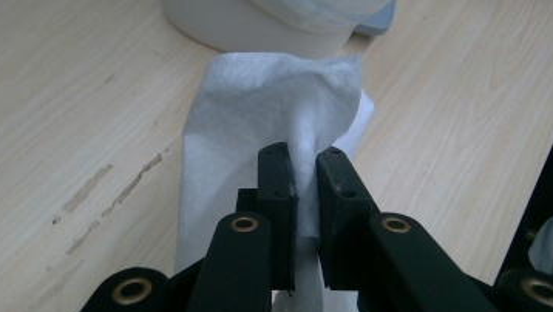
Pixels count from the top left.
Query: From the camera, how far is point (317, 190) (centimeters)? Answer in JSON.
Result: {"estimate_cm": 9.4}
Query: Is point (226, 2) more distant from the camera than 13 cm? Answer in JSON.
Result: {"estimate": true}
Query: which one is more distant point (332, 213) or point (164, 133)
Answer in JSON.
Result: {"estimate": "point (164, 133)"}
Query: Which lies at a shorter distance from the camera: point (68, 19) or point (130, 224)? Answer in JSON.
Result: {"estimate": "point (130, 224)"}
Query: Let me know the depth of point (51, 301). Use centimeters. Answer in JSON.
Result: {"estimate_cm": 22.0}
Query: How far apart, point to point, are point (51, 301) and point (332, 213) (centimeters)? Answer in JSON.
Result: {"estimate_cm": 23.1}
